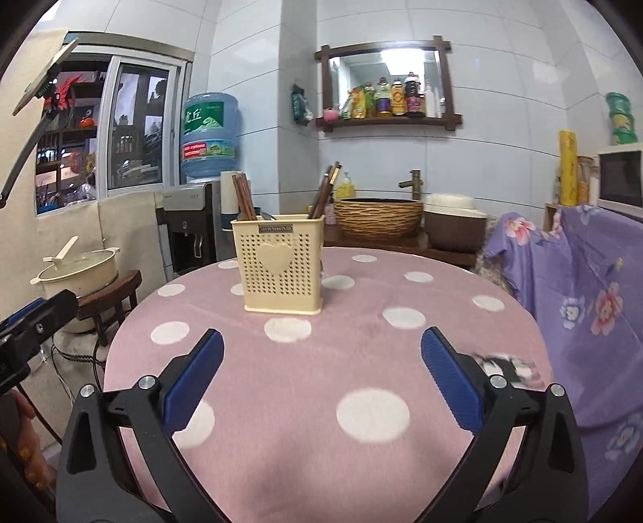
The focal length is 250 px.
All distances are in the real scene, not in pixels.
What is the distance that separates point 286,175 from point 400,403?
102.8 centimetres

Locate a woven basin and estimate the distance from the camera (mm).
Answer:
[377,217], 855 mm

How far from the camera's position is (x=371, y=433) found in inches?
7.03

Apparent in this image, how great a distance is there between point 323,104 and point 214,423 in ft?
4.73

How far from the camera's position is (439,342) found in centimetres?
9.1

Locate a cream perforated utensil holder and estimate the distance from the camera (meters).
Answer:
[283,266], 0.374 meters

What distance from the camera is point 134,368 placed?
0.765 ft

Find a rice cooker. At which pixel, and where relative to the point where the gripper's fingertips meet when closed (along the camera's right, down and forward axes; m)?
(454, 225), offset (0.413, -0.144, 0.566)

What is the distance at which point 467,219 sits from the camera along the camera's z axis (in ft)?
2.20

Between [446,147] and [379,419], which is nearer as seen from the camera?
[379,419]

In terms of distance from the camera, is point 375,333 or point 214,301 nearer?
point 375,333

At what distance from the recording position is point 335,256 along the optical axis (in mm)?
721

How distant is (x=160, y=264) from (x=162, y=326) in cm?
83.1

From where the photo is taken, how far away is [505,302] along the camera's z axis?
386 millimetres

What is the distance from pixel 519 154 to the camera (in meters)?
0.86

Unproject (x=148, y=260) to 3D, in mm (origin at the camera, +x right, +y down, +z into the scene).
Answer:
(-798, 0, 933)

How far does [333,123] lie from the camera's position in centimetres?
115.9

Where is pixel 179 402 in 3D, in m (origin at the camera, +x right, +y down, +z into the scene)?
(-0.047, 0.047, 0.062)

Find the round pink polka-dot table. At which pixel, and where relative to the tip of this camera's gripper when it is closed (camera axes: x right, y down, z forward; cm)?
(329, 374), offset (0.7, 9.3, 13.1)

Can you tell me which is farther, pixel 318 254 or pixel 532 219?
pixel 532 219

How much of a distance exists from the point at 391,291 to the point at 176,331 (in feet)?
1.30
